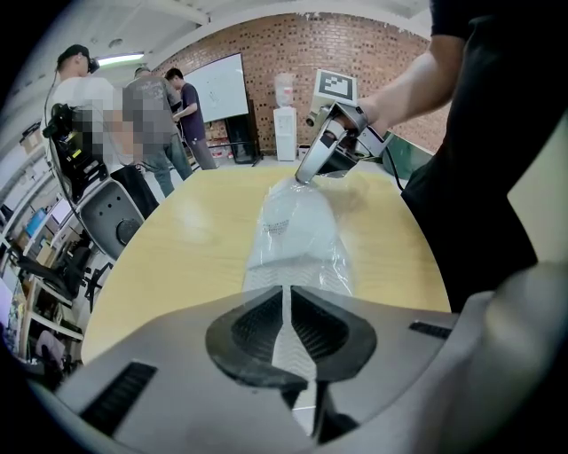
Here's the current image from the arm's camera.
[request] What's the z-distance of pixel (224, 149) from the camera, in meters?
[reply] Around 2.197 meters
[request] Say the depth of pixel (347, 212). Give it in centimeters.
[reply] Around 23.0 centimeters
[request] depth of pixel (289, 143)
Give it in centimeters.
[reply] Around 204.4 centimeters
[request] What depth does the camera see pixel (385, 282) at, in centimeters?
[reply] Around 14.2 centimeters
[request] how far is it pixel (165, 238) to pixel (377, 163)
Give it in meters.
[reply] Around 3.026 meters
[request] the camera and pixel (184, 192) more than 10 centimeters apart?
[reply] Yes
